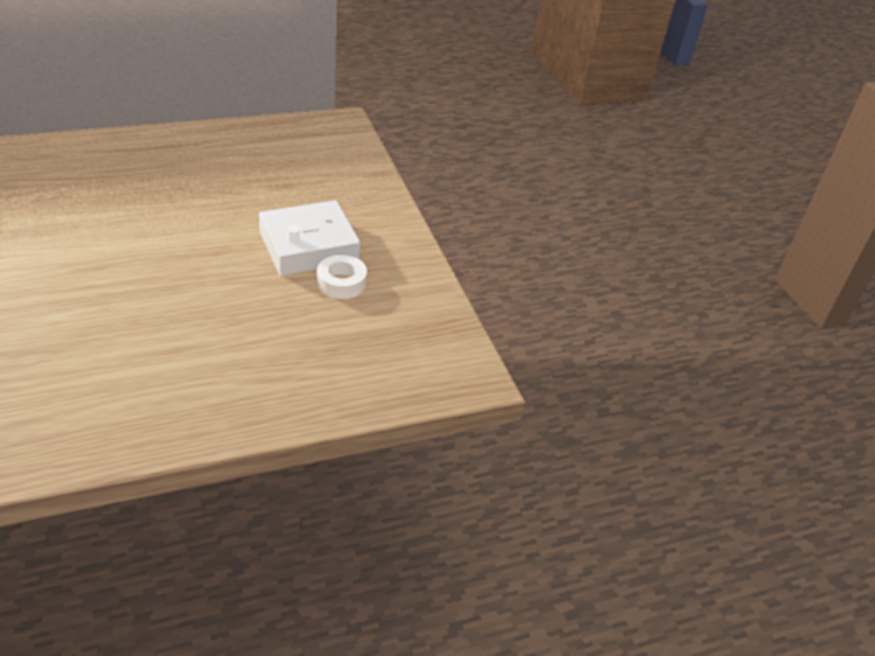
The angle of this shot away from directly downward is 48 deg.
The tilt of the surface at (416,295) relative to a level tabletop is 0 deg.
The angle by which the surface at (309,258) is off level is 89 deg.
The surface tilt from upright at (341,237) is 89 deg.
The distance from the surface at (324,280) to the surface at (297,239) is 6cm.
